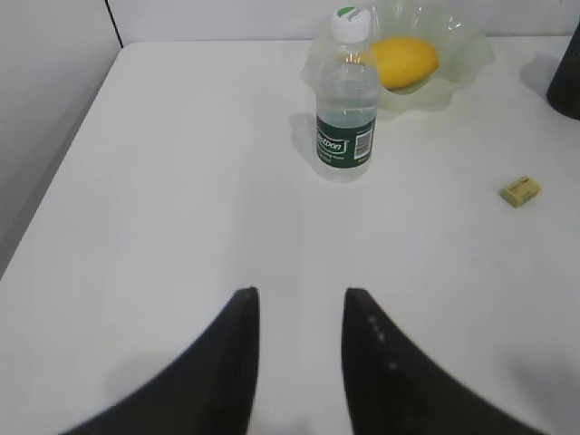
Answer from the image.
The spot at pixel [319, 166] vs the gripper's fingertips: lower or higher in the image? The spot at pixel [319, 166] is higher in the image.
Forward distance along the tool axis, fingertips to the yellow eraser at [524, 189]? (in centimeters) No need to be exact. About 31 cm.
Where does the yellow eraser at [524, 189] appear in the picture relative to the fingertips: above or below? The yellow eraser at [524, 189] appears above the fingertips in the picture.
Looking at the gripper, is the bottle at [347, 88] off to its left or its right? The answer is right.
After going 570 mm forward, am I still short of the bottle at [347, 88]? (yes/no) no
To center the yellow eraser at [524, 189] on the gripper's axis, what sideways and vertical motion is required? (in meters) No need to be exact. Move the gripper 0.22 m right and 0.07 m down.
